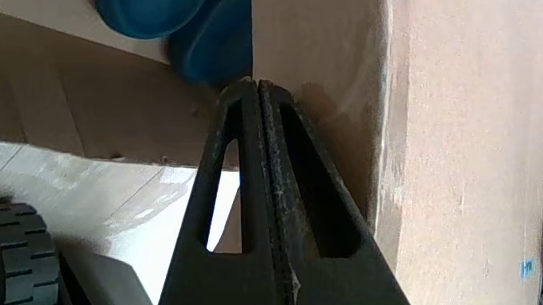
How far back from the lens is the spot at pixel (61, 9)? Reply in plain English.
=> The distance between the lens and the spot at pixel (61, 9) is 38.4 centimetres.
Please tell me the depth of the spot at pixel (228, 9) as seen from the camera. Reply in plain English.
=> The spot at pixel (228, 9) appears at a camera distance of 43.3 centimetres.
Where along the depth axis is the spot at pixel (81, 217), counting from the camera? Reply in plain English.
=> From the lens, the spot at pixel (81, 217) is about 61.8 centimetres away.
For this image, determine the depth of the spot at pixel (150, 213). Reply in plain English.
=> The spot at pixel (150, 213) has a depth from the camera of 70.9 centimetres.
